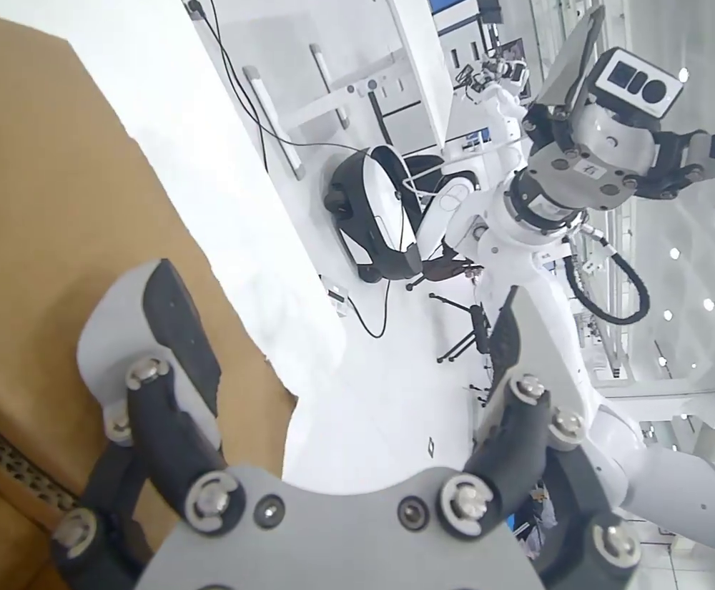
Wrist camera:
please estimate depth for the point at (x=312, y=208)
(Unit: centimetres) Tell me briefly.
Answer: Estimated at 159 cm.
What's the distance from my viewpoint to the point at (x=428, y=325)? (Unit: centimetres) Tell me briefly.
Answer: Approximately 304 cm.
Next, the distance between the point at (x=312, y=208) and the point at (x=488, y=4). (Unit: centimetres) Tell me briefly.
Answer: 452 cm
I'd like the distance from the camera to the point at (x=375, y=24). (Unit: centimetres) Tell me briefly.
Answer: Depth: 293 cm.
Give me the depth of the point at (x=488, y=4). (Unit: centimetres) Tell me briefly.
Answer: About 404 cm.
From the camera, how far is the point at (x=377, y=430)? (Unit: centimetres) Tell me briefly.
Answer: It's about 195 cm away.
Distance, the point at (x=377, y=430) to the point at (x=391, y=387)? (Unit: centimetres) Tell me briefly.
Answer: It's about 31 cm.
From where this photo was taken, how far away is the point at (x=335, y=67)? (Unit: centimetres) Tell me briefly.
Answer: About 209 cm.
